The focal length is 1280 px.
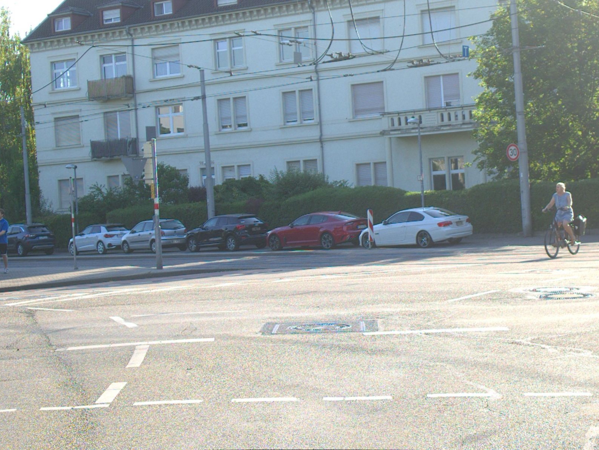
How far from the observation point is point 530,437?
796 cm

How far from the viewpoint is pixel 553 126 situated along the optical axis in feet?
158

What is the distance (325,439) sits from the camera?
8038mm

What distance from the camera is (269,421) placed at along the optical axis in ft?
28.4

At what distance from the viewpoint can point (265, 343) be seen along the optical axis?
12975 mm

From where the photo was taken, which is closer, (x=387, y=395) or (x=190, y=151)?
(x=387, y=395)

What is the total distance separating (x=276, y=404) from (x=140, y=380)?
74.2 inches

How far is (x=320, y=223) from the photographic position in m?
49.7

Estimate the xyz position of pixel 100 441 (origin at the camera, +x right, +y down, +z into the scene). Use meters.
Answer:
(-1.27, 1.36, 8.14)

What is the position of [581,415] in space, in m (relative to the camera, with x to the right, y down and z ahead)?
(1.87, 1.26, 8.54)

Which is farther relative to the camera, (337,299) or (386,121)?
(386,121)

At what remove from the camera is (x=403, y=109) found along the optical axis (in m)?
69.5

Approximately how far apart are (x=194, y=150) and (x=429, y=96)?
1546 cm

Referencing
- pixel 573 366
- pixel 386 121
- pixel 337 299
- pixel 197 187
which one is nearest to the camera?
pixel 573 366

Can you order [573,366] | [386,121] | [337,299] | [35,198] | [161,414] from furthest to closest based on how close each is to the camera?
[35,198] → [386,121] → [337,299] → [573,366] → [161,414]

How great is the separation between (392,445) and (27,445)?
7.49 ft

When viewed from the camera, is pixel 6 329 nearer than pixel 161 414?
No

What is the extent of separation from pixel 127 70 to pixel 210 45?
20.9ft

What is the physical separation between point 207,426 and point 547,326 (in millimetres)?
6160

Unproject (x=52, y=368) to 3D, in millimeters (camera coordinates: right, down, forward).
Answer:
(-2281, 1310, 11867)

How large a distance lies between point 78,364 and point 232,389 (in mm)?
2475

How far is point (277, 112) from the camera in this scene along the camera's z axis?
73499 mm

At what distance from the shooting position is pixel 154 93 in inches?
3062
